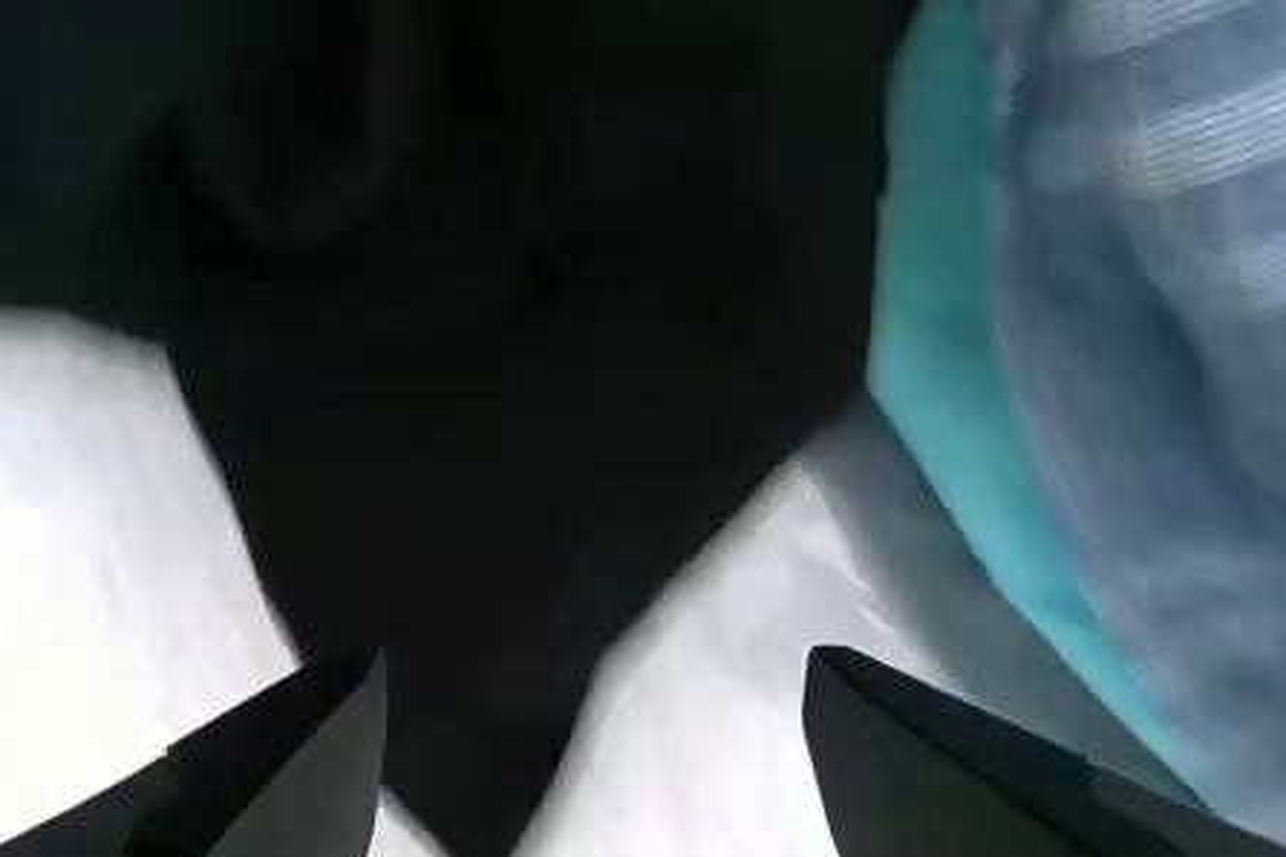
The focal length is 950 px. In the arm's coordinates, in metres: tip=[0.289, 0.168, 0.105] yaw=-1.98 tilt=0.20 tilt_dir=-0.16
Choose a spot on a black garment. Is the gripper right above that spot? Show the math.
Black garment: pixel (445, 520)
Spot straight below the gripper: (583, 531)
Error right in the picture: about -0.031 m
Error up in the picture: about 0.002 m
Picture right, in the arm's axes = (cos(yaw), sin(yaw)) = (cos(-1.98), sin(-1.98)) = (-0.398, -0.917)
Picture up, in the arm's axes = (-sin(yaw), cos(yaw)) = (0.917, -0.398)
Move = error right * picture right + error up * picture up = -0.031 * (-0.398, -0.917) + 0.002 * (0.917, -0.398) = (0.014, 0.028) m
New position = tip + move = (0.289, 0.168) + (0.014, 0.028) = (0.303, 0.196) m
Distance to move = sqrt(0.014^2 + 0.028^2) = 0.031 m
Lined up (within 0.02 m)? 0.031 >= 0.02, so no
